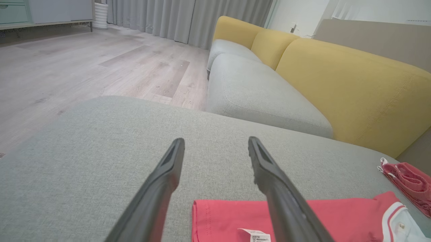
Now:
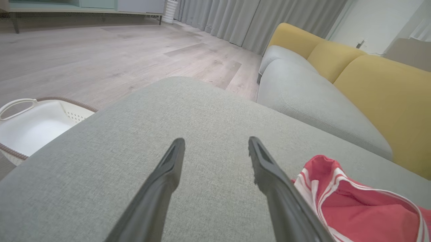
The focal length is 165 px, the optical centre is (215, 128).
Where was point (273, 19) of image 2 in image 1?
[213, 12]
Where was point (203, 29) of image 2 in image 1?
[143, 30]
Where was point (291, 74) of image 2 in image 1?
[233, 69]
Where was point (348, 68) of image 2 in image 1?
[286, 53]
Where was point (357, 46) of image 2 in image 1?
[291, 31]
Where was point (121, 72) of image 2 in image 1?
[46, 95]
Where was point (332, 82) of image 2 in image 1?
[274, 68]
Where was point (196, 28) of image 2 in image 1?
[136, 30]
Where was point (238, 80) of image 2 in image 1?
[187, 80]
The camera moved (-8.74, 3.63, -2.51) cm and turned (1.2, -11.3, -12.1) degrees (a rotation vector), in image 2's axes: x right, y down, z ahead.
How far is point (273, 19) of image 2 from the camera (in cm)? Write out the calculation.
Match in image 1: (213, 12)
Lens distortion: small
Corrected for the turn = (213, 12) rotated by (-1.2, 11.3, 12.1) degrees = (270, 19)
Parallax in x = 270 − 273 = -3 px, too small to triangulate
Depth by eye ≈ 319.7 cm
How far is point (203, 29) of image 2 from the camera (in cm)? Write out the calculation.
Match in image 1: (143, 30)
Lens distortion: small
Corrected for the turn = (143, 30) rotated by (-1.2, 11.3, 12.1) degrees = (199, 31)
Parallax in x = 199 − 203 = -4 px, too small to triangulate
Depth by eye ≈ 359.6 cm
